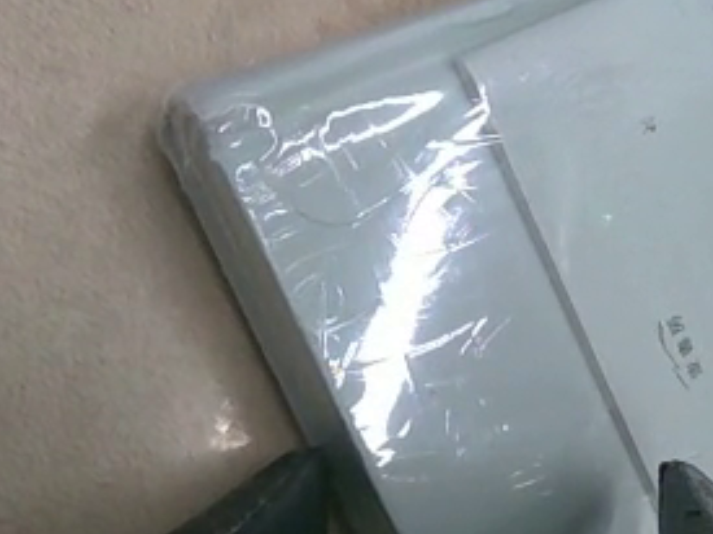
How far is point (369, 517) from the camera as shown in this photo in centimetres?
14.4

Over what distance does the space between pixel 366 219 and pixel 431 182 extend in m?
0.011

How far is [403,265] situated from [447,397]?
0.76 inches

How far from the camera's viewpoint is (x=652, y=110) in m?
0.159

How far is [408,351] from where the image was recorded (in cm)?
14.0

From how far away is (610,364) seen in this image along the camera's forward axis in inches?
5.96

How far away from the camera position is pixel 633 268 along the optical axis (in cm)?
15.5

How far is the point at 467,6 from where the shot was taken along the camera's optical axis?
0.151m

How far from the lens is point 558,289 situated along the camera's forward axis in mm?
149

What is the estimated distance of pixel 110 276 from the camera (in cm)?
14.6

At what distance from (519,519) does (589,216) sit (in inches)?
1.85

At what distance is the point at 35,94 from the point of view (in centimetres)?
14.5

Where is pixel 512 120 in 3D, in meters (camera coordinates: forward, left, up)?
(0.149, -0.023, 0.022)

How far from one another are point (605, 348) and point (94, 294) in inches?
2.89

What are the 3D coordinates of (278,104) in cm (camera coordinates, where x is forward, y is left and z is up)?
(13.6, 1.0, 2.1)

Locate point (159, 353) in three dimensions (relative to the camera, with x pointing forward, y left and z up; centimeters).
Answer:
(14.8, 2.7, -1.2)

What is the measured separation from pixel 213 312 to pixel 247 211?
0.024m
